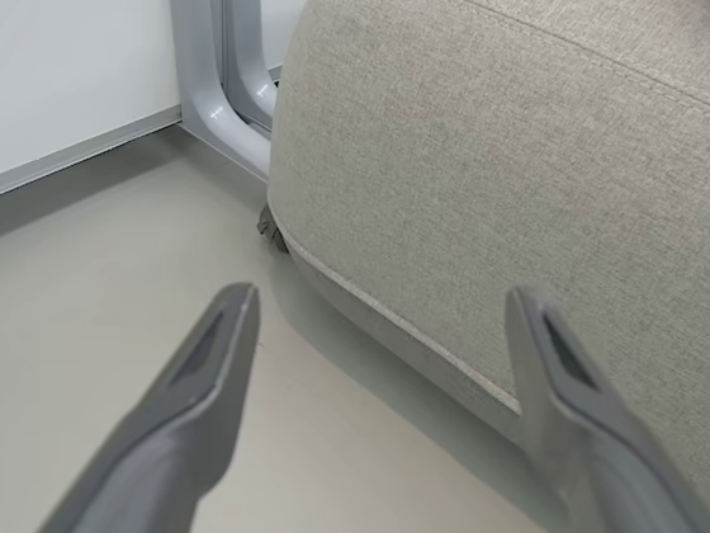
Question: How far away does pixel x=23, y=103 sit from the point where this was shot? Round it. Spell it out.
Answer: Fifty-two centimetres

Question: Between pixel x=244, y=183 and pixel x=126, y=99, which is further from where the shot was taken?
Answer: Pixel x=244, y=183

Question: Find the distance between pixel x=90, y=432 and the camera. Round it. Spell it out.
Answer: Forty-seven centimetres

